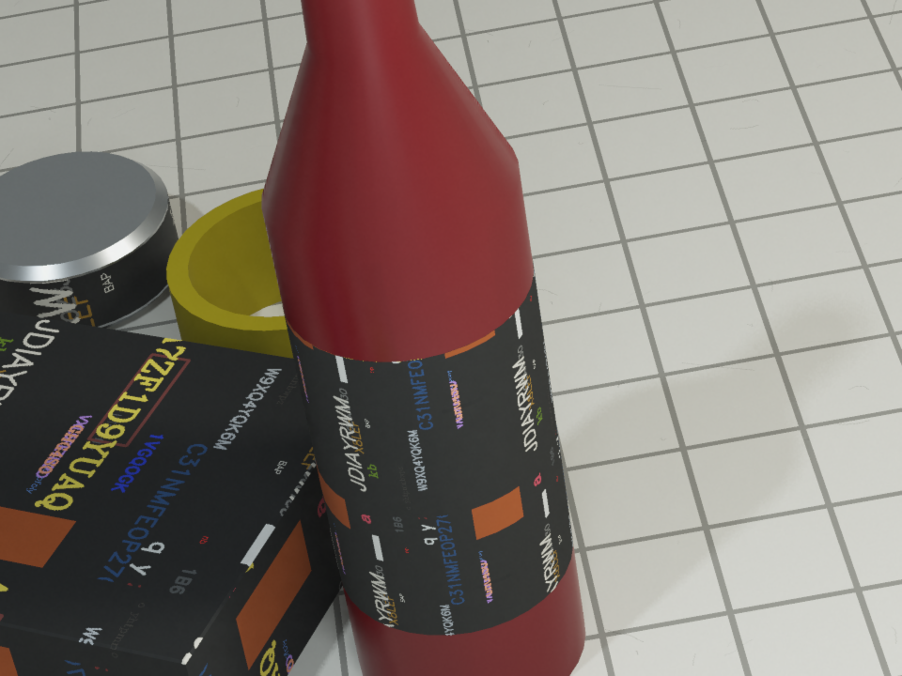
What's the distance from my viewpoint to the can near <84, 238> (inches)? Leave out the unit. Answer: 42.6
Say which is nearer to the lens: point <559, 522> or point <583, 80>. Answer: point <559, 522>
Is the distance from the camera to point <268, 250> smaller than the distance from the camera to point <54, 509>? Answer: no
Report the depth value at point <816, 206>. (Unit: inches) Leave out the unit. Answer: 43.1
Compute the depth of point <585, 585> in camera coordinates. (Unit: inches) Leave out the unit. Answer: 37.1
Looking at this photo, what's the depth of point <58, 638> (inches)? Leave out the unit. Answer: 34.5
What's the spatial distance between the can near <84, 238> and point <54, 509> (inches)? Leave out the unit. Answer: 7.3
